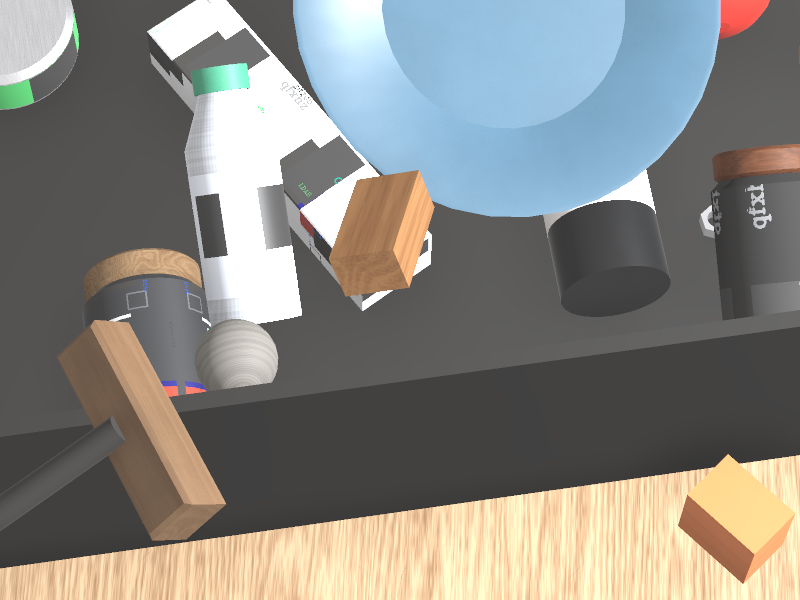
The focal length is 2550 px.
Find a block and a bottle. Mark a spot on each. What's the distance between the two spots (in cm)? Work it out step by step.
Block: pixel (382, 233), depth ≈ 126.3 cm
Bottle: pixel (239, 203), depth ≈ 131.8 cm
Gap in the image plane ≈ 7.6 cm
Depth gap = 131.8 - 126.3 = 5.5 cm
Distance = sqrt(gap in the image plane^2 + depth gap^2) = sqrt(7.6^2 + 5.5^2) = 9.4 cm
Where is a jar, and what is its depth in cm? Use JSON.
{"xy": [757, 229], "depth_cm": 133.8}
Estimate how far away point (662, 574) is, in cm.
133.5
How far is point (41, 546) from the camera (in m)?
1.314
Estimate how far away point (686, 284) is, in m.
1.406
